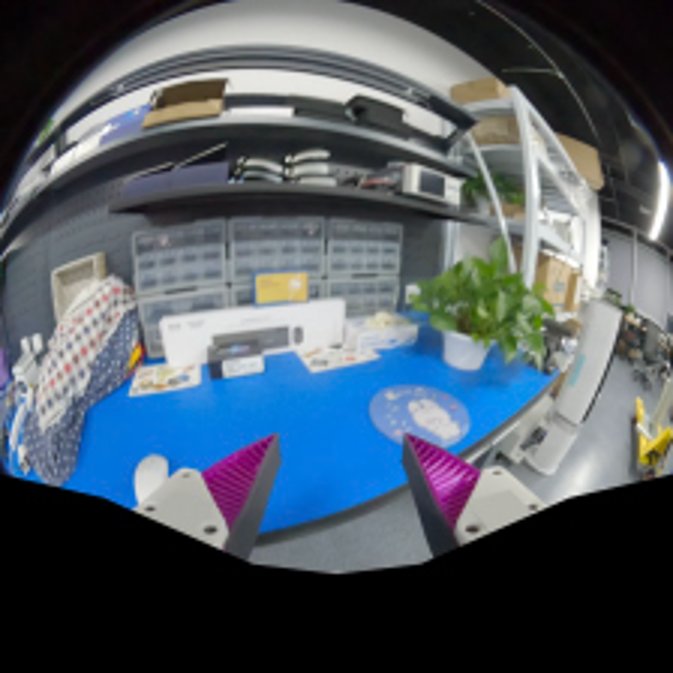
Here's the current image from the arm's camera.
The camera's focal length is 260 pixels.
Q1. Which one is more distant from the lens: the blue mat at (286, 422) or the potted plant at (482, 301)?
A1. The potted plant is the more distant one.

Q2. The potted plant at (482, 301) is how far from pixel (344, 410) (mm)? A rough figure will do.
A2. 405 mm

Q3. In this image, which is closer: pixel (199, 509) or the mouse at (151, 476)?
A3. Pixel (199, 509) is closer.

